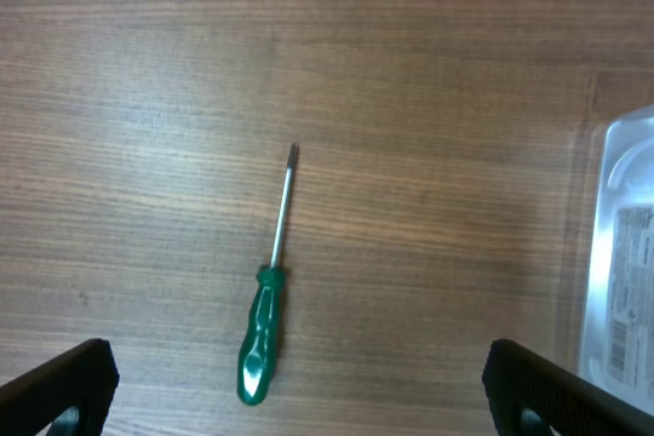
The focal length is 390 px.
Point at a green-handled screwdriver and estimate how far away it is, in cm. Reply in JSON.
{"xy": [258, 346], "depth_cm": 19.9}
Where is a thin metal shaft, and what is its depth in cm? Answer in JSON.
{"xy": [293, 149], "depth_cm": 20.6}
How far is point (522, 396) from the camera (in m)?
0.080
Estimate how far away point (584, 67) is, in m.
0.196
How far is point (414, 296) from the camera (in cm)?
20.9
